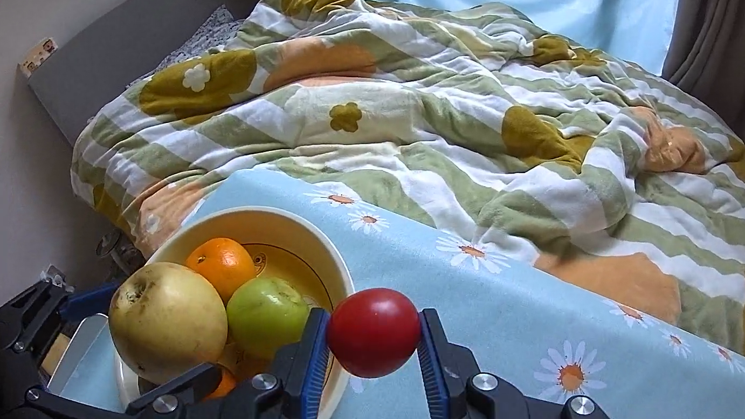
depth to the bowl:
25cm
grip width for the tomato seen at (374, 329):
3cm
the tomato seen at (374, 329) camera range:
10cm
